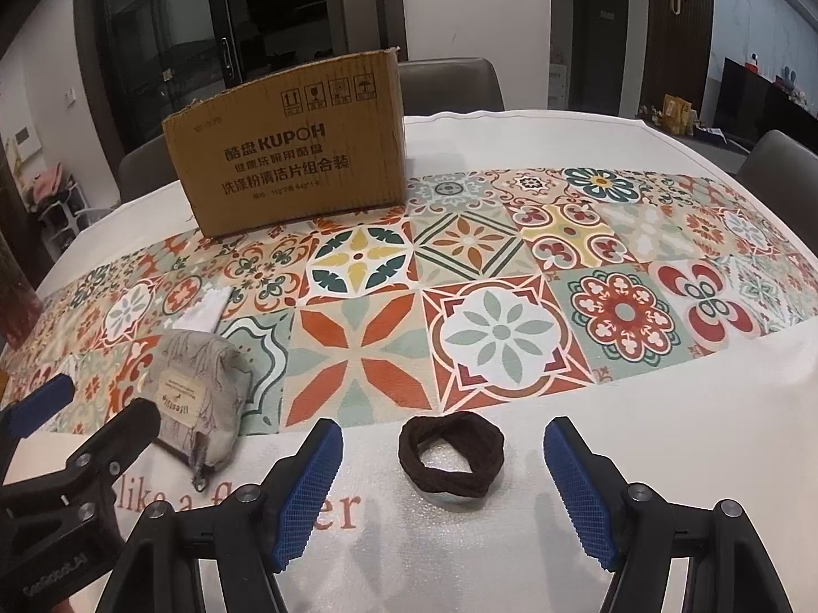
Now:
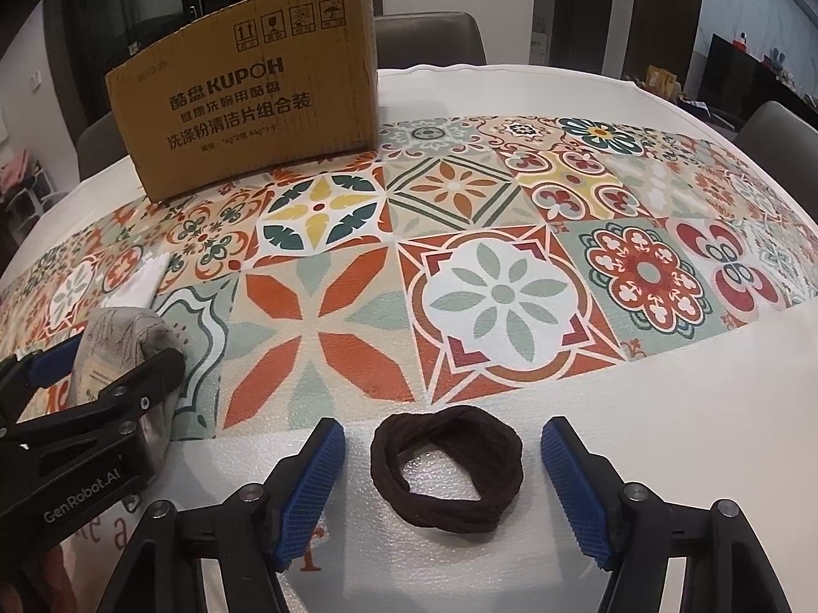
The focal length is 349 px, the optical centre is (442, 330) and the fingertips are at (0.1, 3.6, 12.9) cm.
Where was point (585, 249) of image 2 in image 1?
[571, 294]
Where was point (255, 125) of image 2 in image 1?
[301, 180]
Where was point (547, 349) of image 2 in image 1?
[532, 374]
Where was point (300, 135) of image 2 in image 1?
[339, 190]
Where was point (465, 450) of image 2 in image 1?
[464, 442]
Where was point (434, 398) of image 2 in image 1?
[446, 407]
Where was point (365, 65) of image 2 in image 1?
[394, 133]
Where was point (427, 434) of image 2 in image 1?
[438, 430]
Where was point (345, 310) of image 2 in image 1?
[381, 342]
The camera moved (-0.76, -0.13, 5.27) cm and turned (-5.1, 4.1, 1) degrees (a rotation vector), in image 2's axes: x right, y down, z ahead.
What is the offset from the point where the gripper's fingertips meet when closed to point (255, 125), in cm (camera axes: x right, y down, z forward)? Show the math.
In image 1: (301, 180)
Lens distortion: too large to triangulate
Depth ≈ 20.9 cm
Right of the camera ≈ -14.7 cm
Down from the camera ≈ -16.1 cm
Offset = (right, down, depth) − fingertips = (-14.7, -16.1, 20.9) − (0.1, 3.6, 12.9) = (-14.8, -19.7, 8.0) cm
Between the fingers? no
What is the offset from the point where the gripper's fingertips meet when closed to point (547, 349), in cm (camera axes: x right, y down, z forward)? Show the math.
In image 1: (532, 374)
Lens distortion: small
Without the rotation = (532, 374) rotated by (5.1, -4.1, -1) degrees = (506, 341)
Shift in x = 506 − 547 = -41 px
Pixels from centre = 506 − 442 = 64 px
Depth = (focal length × move right − pixels from centre × move ahead) ÷ shift = (349 × (-0.76) − 64 × 5.27) ÷ (-41) = (-265.24 − 337.28) ÷ (-41) = -602.52 ÷ (-41) = 14.7 cm
Right of the camera = (x − centre x) × depth ÷ focal length = (547 − 442) × 14.7 ÷ 349 = 4.4 cm
Down from the camera = (y − centre y) × depth ÷ focal length = (349 − 330) × 14.7 ÷ 349 = 0.8 cm
Offset = (right, down, depth) − fingertips = (4.4, 0.8, 14.7) − (0.1, 3.6, 12.9) = (4.3, -2.8, 1.8) cm
Between the fingers? no
